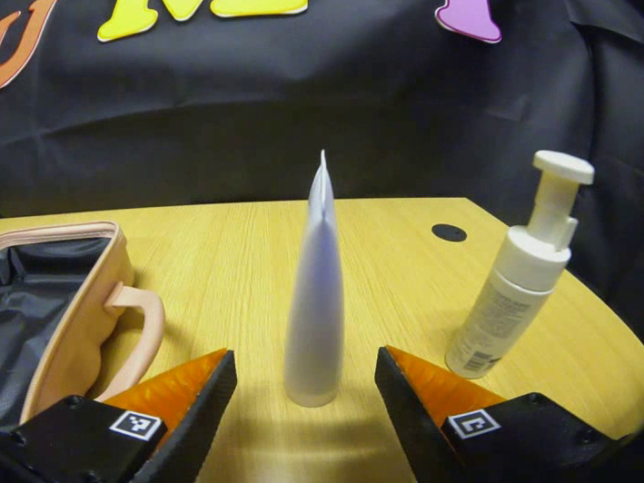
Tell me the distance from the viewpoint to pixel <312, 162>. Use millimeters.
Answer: 453 millimeters from the camera.
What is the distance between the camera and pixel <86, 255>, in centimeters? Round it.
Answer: Maybe 22 centimeters.
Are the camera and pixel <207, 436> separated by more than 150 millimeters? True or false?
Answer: False.
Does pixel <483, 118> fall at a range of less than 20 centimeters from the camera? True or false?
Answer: False.
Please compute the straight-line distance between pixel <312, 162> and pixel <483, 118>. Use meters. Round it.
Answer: 0.34 meters or so.
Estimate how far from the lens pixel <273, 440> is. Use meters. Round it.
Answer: Roughly 0.13 meters from the viewpoint.
